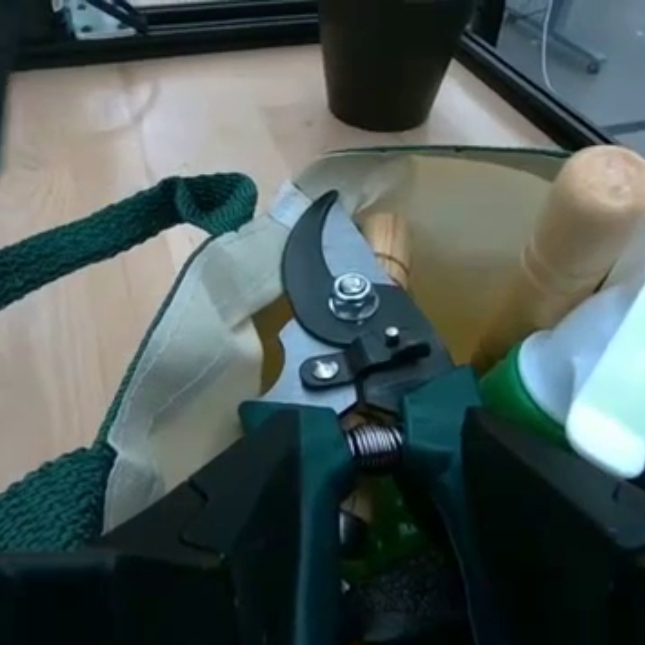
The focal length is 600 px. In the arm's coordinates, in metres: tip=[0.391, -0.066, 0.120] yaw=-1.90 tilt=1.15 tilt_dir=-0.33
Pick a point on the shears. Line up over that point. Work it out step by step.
Shears: pixel (351, 346)
Going straight down, the gripper lands at: (380, 433)
Gap right in the picture ≈ -0.005 m
Gap up in the picture ≈ 0.017 m
Picture right, in the arm's axes = (cos(yaw), sin(yaw)) = (cos(-1.90), sin(-1.90)) = (-0.323, -0.946)
Picture up, in the arm's axes = (-sin(yaw), cos(yaw)) = (0.946, -0.323)
Move = gap right × picture right + gap up × picture up = -0.005 × (-0.323, -0.946) + 0.017 × (0.946, -0.323) = (0.018, -0.001) m
Target = tip + move = (0.391, -0.066) + (0.018, -0.001) = (0.409, -0.067) m
Distance to move = √(0.018² + (-0.001)²) = 0.018 m
Already lined up (within 0.02 m)? 0.018 < 0.02, so yes
